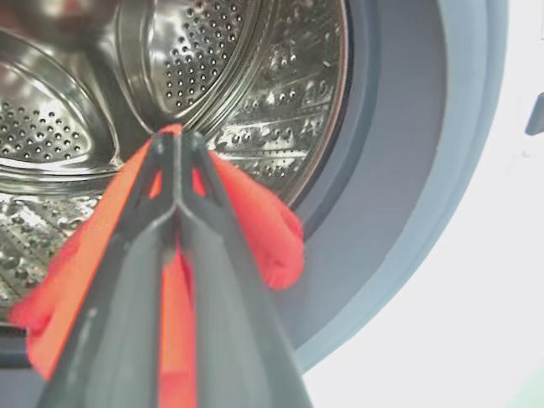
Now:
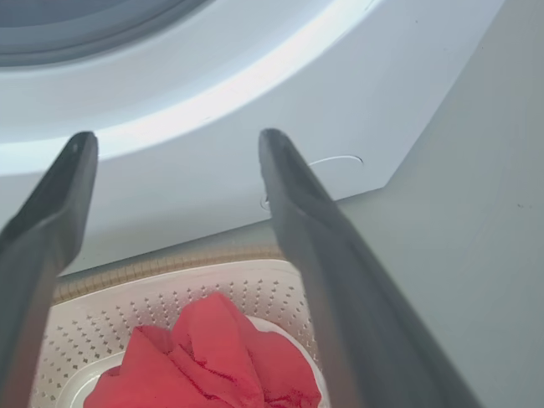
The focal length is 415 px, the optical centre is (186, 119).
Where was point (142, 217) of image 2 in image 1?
out of view
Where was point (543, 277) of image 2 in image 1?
out of view
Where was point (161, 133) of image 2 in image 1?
out of view
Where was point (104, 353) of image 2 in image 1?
out of view
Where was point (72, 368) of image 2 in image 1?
out of view
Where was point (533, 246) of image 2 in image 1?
out of view
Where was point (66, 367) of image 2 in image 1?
out of view
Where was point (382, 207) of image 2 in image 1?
out of view
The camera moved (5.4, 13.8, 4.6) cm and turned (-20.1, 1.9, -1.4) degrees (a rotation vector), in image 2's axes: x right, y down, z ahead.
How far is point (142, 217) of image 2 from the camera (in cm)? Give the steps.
In image 1: out of view, so can't triangulate
Depth ≈ 39.3 cm
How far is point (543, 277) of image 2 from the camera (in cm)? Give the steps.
In image 1: out of view, so can't triangulate
Depth ≈ 42.8 cm
